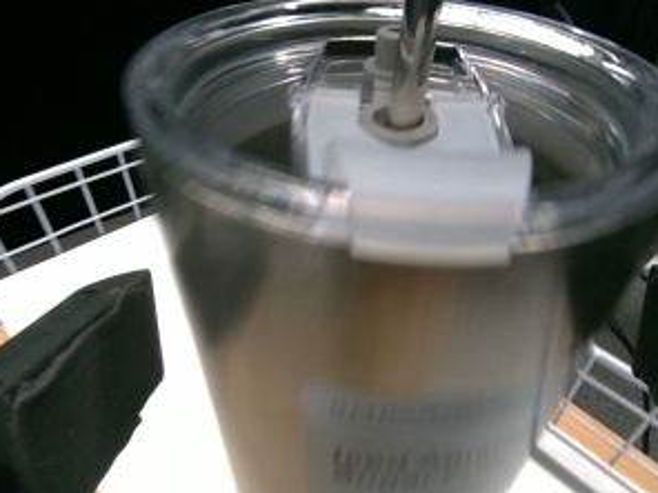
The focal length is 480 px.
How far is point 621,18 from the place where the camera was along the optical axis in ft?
5.77

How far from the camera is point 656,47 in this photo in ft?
5.61

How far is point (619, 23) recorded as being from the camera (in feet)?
5.82

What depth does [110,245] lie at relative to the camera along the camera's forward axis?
0.30 meters

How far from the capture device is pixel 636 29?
1.74m
